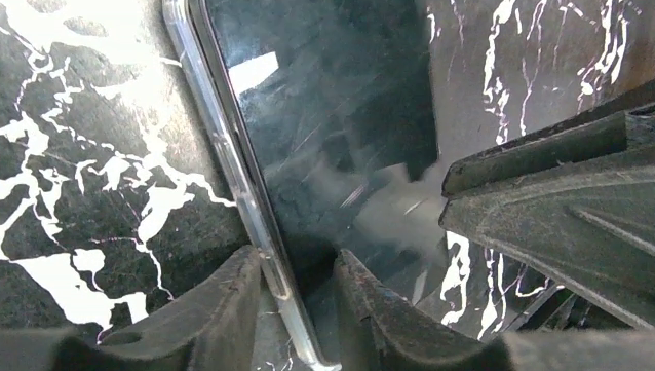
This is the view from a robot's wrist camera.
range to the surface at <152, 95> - 11.4 centimeters
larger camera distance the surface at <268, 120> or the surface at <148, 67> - the surface at <268, 120>
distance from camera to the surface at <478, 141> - 21.2 centimeters
